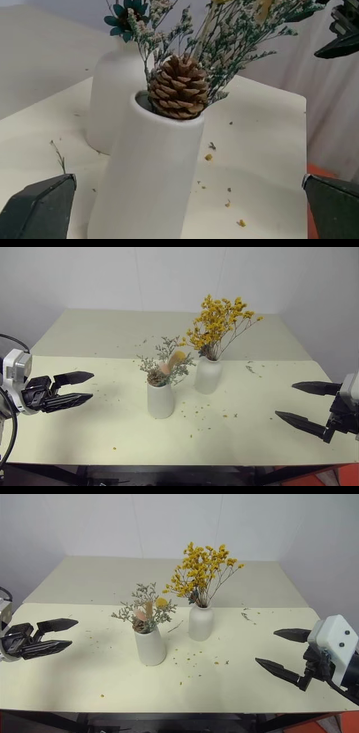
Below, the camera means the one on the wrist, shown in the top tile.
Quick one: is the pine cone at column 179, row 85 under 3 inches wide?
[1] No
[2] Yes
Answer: [2]
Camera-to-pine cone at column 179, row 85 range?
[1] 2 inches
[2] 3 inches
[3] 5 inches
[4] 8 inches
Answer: [4]
